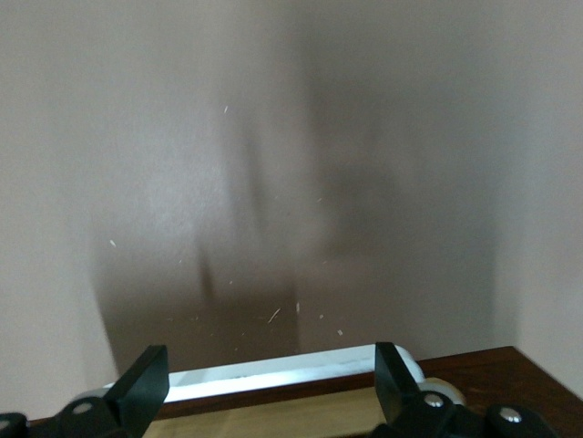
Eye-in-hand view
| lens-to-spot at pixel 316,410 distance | 19.7 cm |
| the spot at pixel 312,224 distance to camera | 30.4 cm |
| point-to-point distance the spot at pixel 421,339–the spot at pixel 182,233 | 24.4 cm |
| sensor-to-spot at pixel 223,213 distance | 29.5 cm |
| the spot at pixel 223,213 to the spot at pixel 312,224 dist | 7.6 cm |
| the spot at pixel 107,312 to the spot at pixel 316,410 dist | 20.8 cm |
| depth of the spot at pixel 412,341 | 33.9 cm |
